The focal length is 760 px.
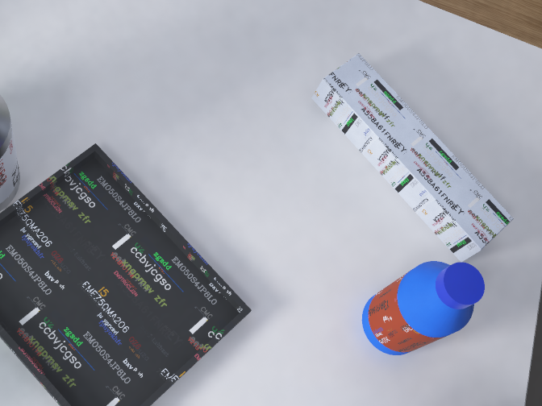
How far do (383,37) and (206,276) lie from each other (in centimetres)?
30.2

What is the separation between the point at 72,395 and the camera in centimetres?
55.0

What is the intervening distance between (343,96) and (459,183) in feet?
0.41

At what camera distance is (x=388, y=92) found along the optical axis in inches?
26.41

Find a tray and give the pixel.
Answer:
(93,287)

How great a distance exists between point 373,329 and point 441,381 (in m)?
0.07

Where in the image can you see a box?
(411, 158)

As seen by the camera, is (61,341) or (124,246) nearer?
(61,341)

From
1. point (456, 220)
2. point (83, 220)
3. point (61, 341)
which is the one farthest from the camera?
point (456, 220)

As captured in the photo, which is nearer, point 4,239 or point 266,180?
point 4,239

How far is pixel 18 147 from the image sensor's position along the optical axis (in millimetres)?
611

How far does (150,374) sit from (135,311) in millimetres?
49

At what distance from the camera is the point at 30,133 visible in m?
0.62

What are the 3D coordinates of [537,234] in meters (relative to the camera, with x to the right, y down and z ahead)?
(0.242, 0.028, 0.698)

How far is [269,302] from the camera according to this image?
2.017 ft

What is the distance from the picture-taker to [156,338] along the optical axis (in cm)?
58.0

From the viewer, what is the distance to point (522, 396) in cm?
63.8

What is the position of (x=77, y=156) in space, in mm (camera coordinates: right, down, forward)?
(-155, -37, 603)

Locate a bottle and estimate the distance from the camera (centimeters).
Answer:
(422, 306), 53.7 centimeters

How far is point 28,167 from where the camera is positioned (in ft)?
1.99
